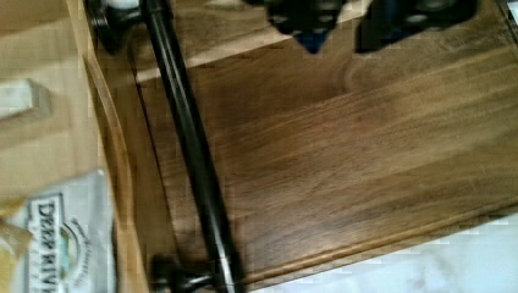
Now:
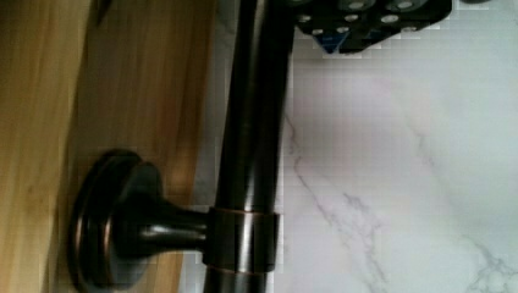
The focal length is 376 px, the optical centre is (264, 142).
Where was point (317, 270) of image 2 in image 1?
out of view
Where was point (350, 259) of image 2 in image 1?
out of view
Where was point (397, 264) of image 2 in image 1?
out of view
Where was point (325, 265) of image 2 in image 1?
out of view
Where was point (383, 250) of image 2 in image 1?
out of view
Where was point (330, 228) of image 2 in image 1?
out of view
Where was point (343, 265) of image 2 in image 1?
out of view
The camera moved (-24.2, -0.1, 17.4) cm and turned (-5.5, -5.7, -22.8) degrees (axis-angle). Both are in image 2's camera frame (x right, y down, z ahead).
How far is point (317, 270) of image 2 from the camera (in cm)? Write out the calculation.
Same point in image 1: out of view, so can't triangulate
Depth by eye ≈ 20.2 cm
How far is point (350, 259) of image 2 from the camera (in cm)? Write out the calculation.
Same point in image 1: out of view, so can't triangulate
Depth by eye ≈ 20.1 cm
